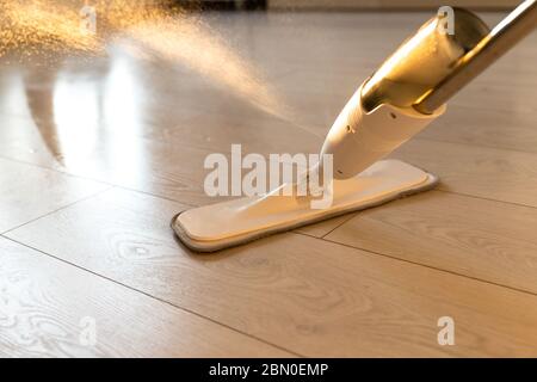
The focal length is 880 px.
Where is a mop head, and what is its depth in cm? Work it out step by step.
Pixel: (294, 208)
Edges: (177, 234), (434, 177)
Apparent size = √((434 - 177)² + (234 - 177)²) = 263 px
Physical size ≈ 35.0 cm
Distance from the camera = focal length · physical size / apparent size = 880 · 35.0 / 263 = 117.1 cm
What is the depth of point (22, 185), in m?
1.334
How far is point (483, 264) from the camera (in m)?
1.059
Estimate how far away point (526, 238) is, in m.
1.108
